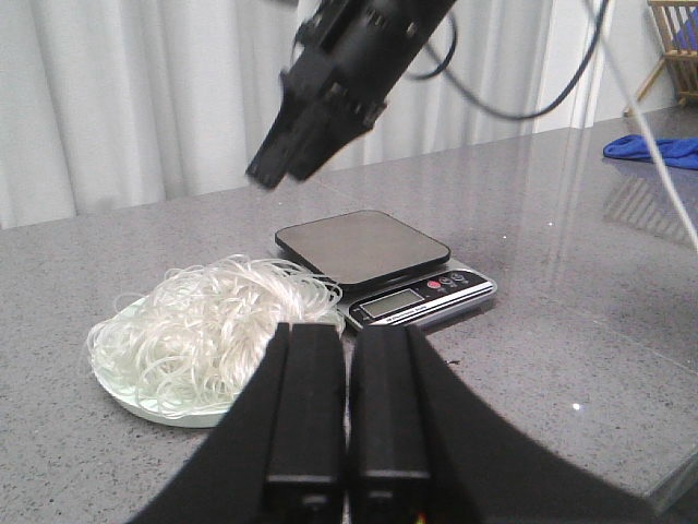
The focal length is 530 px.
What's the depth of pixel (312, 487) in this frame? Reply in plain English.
It's 7.2 cm away.
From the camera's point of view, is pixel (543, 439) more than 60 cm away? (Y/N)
N
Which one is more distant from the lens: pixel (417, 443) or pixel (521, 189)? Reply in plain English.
That would be pixel (521, 189).
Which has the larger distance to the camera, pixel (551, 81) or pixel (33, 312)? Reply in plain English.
It's pixel (551, 81).
